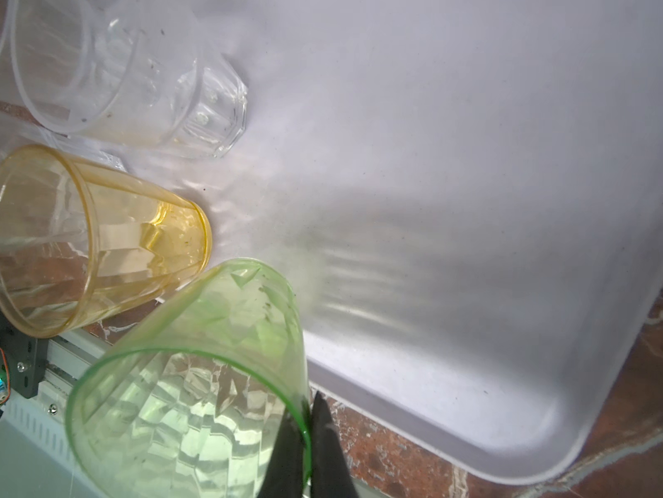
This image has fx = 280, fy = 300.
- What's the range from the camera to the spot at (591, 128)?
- 14.3 centimetres
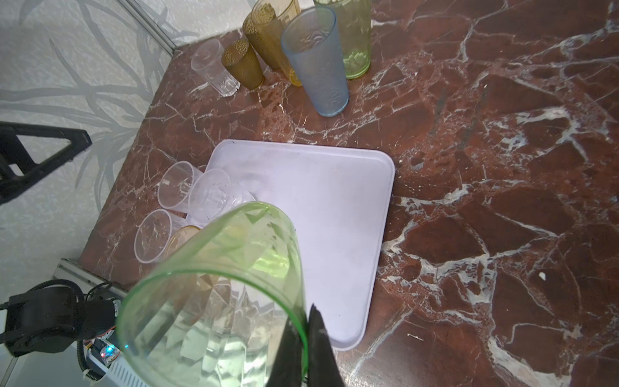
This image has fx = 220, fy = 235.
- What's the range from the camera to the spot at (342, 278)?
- 31.1 centimetres
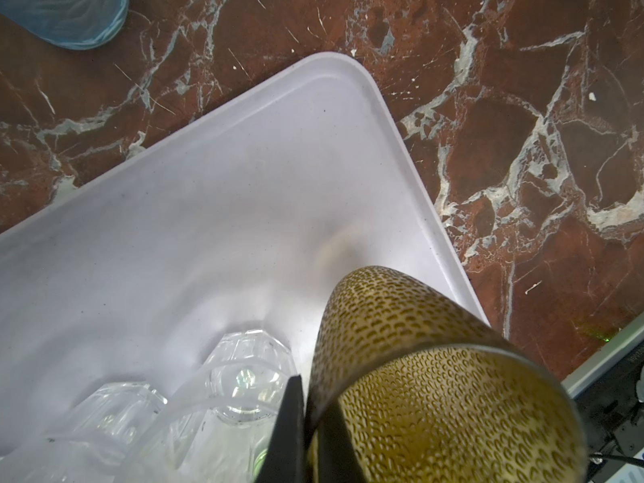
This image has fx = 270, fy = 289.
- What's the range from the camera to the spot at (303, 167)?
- 18.7 centimetres
